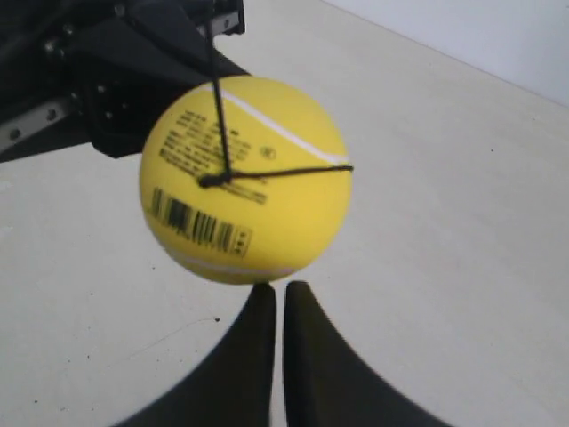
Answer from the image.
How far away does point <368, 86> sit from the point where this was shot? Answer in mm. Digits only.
633
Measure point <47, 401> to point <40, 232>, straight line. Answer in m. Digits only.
0.184
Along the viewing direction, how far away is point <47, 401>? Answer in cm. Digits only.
31.4
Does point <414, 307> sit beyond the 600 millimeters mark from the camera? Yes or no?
no
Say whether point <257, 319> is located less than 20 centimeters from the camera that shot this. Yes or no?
yes
